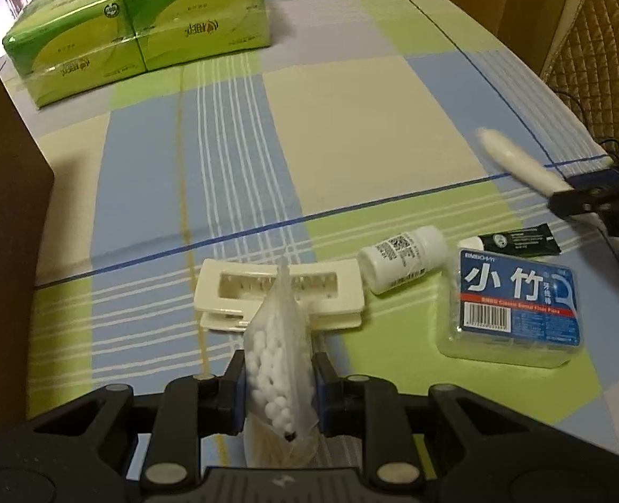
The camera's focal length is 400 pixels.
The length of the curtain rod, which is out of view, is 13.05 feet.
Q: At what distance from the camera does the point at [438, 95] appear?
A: approximately 0.332 m
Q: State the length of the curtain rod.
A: 13.05 feet
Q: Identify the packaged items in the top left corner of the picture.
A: They are green plastic-wrapped packs that look like tissues.
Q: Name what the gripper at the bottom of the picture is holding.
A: A bag of cotton swabs
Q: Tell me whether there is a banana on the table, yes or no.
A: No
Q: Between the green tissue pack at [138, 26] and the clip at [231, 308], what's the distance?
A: approximately 0.293 m
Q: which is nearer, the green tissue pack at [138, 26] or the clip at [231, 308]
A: the clip
